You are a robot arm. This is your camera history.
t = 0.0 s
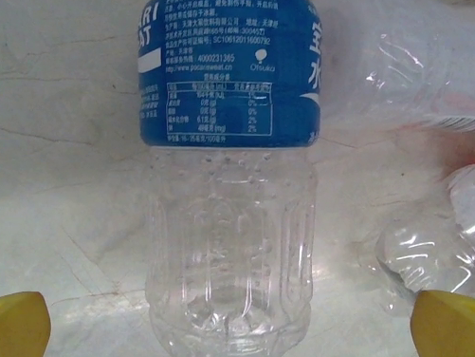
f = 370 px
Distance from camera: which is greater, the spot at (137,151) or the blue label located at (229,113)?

the spot at (137,151)

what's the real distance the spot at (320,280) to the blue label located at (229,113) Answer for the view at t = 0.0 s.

12.1 centimetres

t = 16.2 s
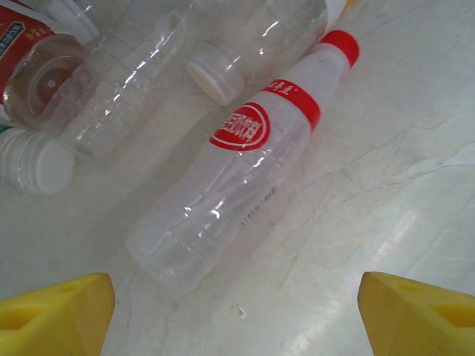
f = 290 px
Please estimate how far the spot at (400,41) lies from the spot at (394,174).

10.7 centimetres

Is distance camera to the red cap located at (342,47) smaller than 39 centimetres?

yes

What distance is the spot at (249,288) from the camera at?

20.9 centimetres

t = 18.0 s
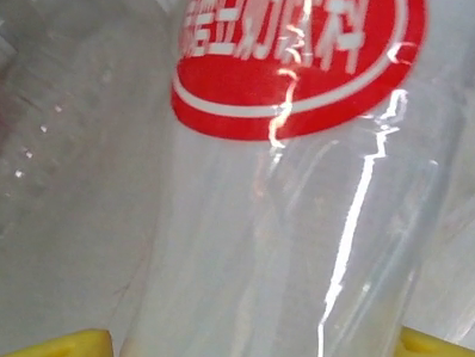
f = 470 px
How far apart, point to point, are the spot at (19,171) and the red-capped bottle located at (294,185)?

17.7 centimetres

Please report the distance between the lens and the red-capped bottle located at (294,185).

6.5 centimetres

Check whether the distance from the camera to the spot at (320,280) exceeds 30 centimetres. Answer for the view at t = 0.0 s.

no

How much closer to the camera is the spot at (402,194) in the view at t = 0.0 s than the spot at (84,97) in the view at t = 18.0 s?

3.5 centimetres

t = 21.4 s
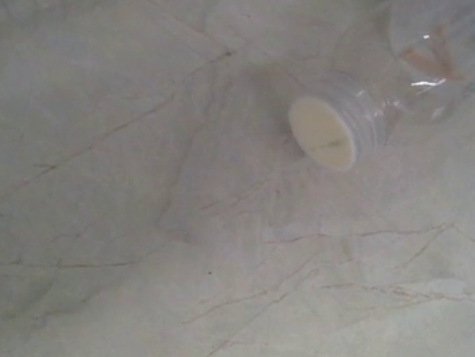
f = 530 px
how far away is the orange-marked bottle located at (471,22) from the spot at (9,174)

20.2 centimetres

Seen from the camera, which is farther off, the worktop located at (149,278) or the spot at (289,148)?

the spot at (289,148)

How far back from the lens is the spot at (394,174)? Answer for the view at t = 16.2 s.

21.8 centimetres

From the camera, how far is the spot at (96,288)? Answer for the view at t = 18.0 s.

23.9 centimetres

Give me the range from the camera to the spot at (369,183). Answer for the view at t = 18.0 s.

6.4 centimetres

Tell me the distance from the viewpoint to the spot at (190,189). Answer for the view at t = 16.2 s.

16.4 centimetres

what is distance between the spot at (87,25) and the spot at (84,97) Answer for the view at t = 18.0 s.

3.6 centimetres

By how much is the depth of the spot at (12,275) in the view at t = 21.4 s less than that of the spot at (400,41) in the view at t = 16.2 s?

3.3 centimetres

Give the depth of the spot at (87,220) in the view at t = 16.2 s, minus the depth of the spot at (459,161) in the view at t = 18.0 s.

-4.1 centimetres

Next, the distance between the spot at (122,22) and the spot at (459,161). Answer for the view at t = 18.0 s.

20.3 centimetres

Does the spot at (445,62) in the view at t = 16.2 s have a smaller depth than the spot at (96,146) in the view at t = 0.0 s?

no

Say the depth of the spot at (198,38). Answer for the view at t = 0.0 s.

10.2 centimetres

